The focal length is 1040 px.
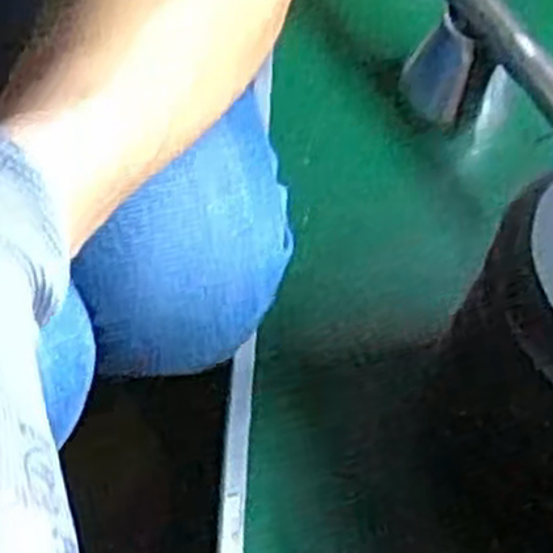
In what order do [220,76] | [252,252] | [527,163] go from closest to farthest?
[220,76]
[252,252]
[527,163]

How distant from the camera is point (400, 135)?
0.549 m

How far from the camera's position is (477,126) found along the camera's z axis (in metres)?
0.537

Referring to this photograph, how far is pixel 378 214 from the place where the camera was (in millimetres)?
511

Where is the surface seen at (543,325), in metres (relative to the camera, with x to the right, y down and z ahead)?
(0.081, 0.015, 0.329)

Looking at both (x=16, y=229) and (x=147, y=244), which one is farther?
(x=147, y=244)

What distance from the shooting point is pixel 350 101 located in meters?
0.564

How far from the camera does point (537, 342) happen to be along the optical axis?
33.0 centimetres

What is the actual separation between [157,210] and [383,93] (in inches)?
9.34

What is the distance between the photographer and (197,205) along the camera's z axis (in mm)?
366

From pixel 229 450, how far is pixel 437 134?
0.218m

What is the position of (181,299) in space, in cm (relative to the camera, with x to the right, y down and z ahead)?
(-3.5, 0.8, 37.8)

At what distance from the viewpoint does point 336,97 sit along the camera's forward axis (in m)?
0.565

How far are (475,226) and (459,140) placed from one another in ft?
0.198

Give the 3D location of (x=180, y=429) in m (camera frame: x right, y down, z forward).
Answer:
(-0.041, 0.065, 0.438)

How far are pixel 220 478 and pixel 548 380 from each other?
142 mm

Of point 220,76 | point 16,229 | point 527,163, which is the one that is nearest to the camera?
point 16,229

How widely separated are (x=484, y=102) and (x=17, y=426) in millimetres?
374

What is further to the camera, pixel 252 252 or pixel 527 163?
pixel 527 163

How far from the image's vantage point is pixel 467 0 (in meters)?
0.522

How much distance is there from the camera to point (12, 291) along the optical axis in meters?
0.239

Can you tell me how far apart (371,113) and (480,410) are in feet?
0.799

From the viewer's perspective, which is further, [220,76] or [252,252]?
[252,252]
